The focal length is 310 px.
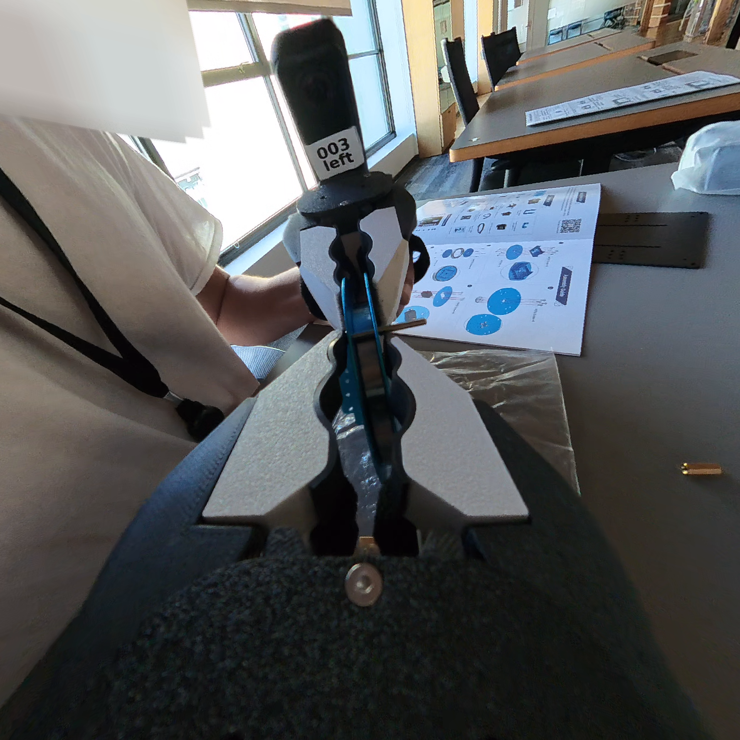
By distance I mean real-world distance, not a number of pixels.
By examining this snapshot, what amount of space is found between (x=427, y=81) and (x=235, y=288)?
15.384 ft

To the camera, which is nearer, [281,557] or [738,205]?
[281,557]

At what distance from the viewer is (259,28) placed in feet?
7.000

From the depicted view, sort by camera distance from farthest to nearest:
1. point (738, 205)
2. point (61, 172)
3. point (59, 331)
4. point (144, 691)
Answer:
point (738, 205), point (61, 172), point (59, 331), point (144, 691)

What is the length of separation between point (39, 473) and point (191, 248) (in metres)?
0.259

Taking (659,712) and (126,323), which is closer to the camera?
(659,712)

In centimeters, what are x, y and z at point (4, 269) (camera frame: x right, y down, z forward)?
(-21.6, -5.9, 18.3)

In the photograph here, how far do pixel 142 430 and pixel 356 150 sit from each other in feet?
0.862

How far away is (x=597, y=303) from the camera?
297 millimetres

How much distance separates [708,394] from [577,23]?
7.842m

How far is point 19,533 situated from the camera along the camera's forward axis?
0.170 metres

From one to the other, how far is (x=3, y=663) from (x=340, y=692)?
0.888 feet

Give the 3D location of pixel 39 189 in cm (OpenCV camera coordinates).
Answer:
(-22.8, -12.5, 21.4)

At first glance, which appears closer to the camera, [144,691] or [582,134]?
[144,691]

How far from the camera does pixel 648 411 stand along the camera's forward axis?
209 millimetres

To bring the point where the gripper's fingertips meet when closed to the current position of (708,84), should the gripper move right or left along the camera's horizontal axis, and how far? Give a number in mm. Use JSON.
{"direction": "right", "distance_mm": 808}

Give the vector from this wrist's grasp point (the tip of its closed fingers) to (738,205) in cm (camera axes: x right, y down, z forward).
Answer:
(42.2, -17.3, 20.3)

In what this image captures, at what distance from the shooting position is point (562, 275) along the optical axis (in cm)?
33.8

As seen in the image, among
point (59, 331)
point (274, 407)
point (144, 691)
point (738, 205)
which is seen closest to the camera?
point (144, 691)

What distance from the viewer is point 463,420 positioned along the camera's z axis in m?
0.087

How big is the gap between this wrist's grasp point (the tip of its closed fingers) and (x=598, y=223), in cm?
42.0

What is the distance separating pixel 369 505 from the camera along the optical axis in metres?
0.209

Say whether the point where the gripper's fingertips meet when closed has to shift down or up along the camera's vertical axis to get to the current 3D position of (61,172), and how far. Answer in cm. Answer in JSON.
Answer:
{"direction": "up", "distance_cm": 13.0}

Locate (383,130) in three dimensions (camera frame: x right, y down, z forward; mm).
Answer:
(175, -3059, 3971)

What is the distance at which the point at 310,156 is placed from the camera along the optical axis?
228mm

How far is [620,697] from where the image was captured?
0.039 meters

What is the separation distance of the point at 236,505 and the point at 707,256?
1.492ft
